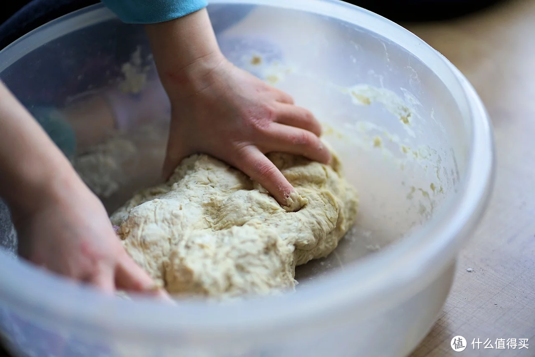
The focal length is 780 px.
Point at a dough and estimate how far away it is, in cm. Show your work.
Location: (235, 226)
Edge pixels: (124, 241), (355, 208)
Size in pixels = sqrt((355 - 124)^2 + (241 - 208)^2) = 233 px
Actual size: about 17.0 cm
Distance from the camera = focal length * actual size / size in pixels = 780 * 17.0 / 233 = 56.9 cm
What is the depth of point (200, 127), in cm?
62.8
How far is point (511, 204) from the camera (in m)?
0.655
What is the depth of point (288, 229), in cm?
56.5
